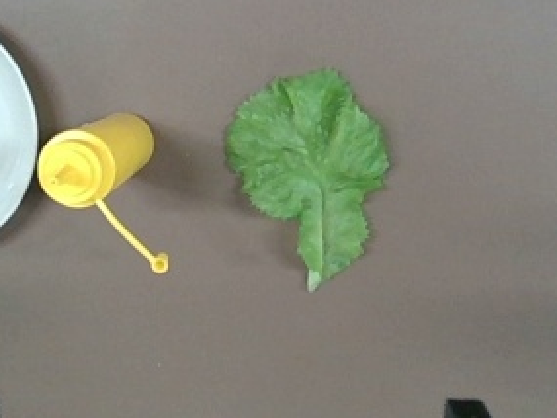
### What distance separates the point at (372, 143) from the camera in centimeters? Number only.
57.3

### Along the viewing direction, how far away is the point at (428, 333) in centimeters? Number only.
62.0

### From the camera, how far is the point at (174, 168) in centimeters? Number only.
59.6

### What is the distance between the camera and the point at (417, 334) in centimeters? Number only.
62.1

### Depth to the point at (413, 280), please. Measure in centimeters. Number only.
61.1

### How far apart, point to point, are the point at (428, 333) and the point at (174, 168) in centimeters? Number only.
24.3

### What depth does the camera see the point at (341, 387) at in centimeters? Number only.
63.3

